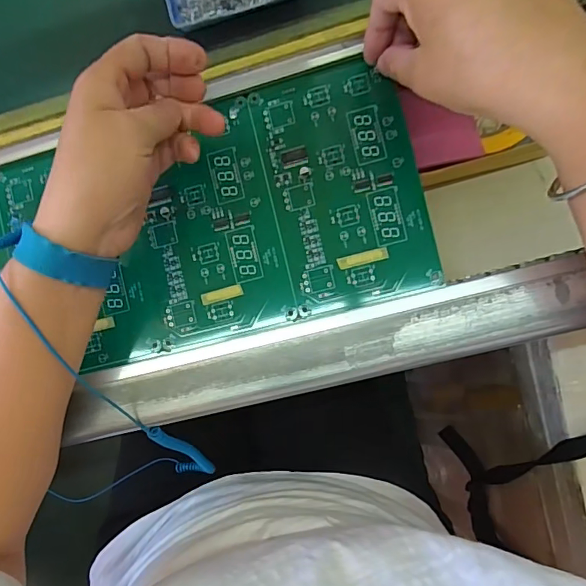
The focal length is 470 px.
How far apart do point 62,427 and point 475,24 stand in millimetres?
333

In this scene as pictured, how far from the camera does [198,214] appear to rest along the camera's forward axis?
13.98 inches

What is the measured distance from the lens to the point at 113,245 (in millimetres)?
269

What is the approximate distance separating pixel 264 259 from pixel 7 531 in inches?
10.51

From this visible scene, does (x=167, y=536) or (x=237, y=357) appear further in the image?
(x=167, y=536)

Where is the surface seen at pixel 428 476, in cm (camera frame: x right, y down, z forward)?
(28.7, 40.3, 102.8)

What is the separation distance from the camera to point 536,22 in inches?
11.13

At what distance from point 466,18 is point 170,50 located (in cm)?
16.3

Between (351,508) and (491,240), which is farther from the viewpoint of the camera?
(491,240)

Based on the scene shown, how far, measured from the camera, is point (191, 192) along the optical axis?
0.36 m

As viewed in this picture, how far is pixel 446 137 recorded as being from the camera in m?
0.44

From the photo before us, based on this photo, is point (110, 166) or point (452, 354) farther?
point (452, 354)

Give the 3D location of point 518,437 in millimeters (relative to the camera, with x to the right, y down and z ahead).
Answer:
(288, 194, 650)

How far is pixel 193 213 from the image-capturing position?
35.5 cm

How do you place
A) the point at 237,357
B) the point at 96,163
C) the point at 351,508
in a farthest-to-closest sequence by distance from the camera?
the point at 351,508 → the point at 237,357 → the point at 96,163

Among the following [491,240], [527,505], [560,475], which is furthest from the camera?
[527,505]

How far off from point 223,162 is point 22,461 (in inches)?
10.14

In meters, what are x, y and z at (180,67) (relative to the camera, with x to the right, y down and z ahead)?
(-0.074, -0.137, 0.312)

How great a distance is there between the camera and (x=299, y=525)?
0.33m

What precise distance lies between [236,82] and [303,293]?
161 millimetres

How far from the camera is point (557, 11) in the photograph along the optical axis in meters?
0.29

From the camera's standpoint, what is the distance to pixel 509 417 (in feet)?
2.18

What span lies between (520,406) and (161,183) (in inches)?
20.49
